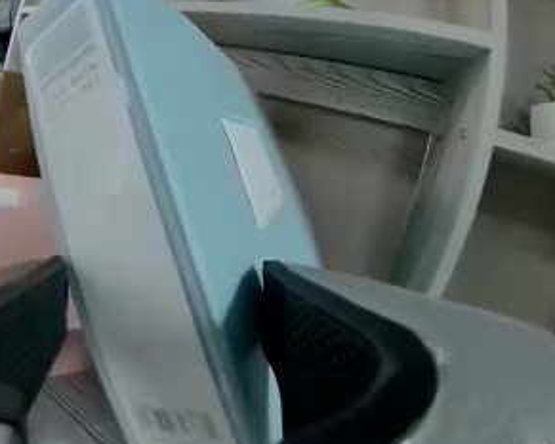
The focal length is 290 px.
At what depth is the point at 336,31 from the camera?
0.709 ft

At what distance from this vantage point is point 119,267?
8.0cm

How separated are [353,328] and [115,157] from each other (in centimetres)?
7.4

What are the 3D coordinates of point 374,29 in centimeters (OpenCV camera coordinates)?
(8.5, -13.7, 19.8)

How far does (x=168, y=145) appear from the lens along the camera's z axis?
7.5 cm

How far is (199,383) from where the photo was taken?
8.7 cm

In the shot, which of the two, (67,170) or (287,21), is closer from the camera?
(67,170)

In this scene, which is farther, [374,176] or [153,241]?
[374,176]

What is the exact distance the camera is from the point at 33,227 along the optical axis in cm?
24.8

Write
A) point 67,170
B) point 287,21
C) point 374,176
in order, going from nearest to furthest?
1. point 67,170
2. point 287,21
3. point 374,176

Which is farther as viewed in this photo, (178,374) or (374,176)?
(374,176)

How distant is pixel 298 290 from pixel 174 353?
4.1cm

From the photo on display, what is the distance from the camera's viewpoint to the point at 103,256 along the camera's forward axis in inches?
3.15

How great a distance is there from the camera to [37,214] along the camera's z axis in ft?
0.893

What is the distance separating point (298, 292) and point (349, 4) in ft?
1.165

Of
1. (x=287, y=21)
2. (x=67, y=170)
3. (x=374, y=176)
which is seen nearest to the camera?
(x=67, y=170)

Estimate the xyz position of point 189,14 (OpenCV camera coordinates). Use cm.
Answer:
(-7.1, -19.5, 21.6)

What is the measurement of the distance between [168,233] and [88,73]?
55 mm

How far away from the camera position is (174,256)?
0.252 ft

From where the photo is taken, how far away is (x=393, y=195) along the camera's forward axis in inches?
13.50

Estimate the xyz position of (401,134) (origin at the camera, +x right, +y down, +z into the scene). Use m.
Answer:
(0.142, -0.088, 0.325)

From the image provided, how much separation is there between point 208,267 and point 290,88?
297 mm

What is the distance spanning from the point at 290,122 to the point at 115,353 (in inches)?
12.23
